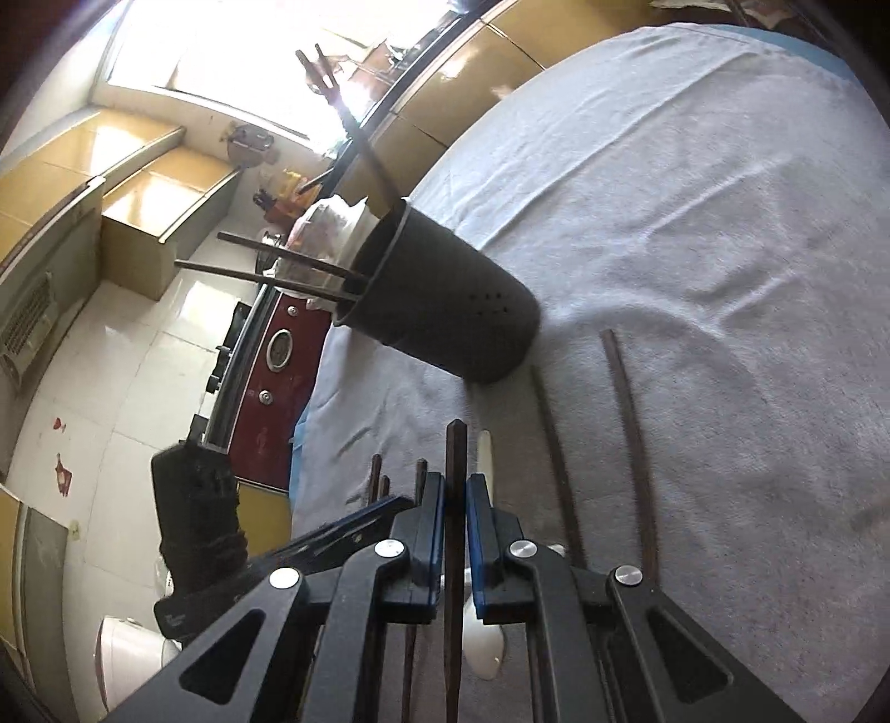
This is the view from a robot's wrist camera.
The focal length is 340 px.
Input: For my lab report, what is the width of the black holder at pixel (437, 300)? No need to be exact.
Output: 3 inches.
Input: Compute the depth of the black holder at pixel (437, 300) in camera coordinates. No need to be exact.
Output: 6 inches.
